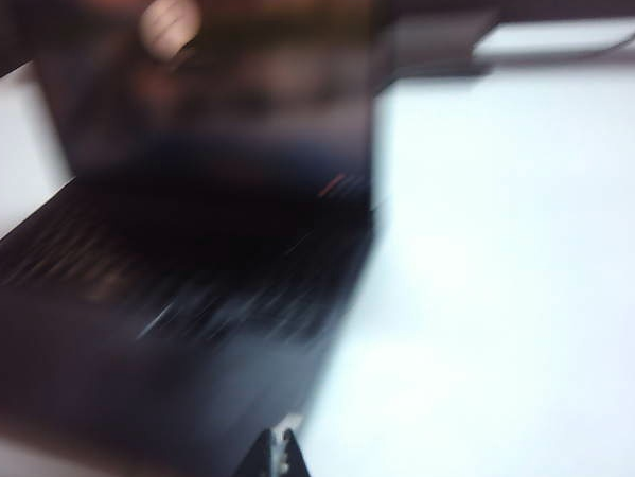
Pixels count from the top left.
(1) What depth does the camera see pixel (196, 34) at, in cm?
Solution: 38 cm
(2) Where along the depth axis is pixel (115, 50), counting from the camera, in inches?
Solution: 16 in
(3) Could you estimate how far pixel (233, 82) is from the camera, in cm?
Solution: 40 cm
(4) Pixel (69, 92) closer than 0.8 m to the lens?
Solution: Yep
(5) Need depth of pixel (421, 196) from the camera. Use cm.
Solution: 49 cm
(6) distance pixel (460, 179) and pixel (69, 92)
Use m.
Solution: 0.39 m
